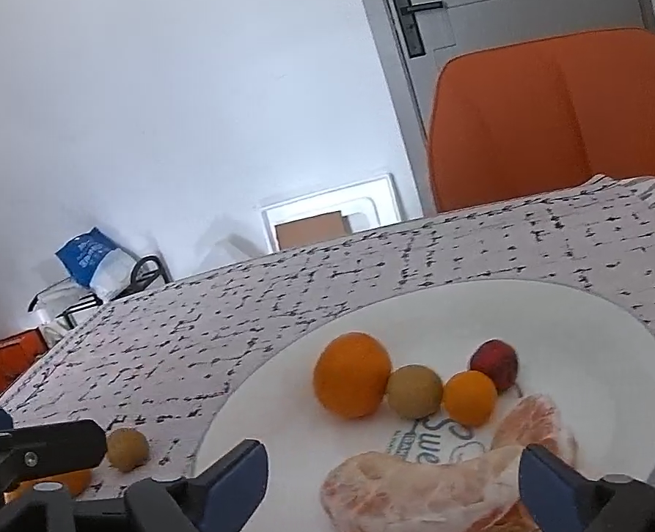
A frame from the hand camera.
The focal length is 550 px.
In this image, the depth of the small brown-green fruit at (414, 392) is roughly 246 millimetres.
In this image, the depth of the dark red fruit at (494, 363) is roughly 245 millimetres.
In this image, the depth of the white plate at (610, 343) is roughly 216 millimetres.
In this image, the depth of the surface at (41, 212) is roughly 2104 millimetres.
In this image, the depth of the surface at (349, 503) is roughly 191 millimetres.
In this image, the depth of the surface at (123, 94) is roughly 1849 millimetres.
